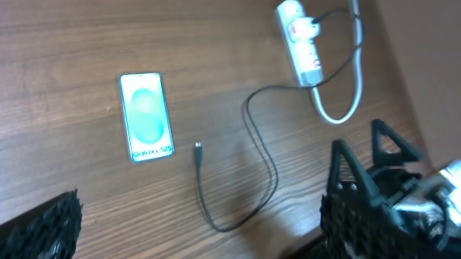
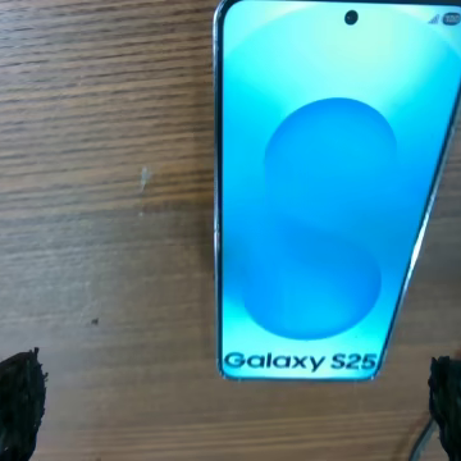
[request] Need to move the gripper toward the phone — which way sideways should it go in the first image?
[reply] left
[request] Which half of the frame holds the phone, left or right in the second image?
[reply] right
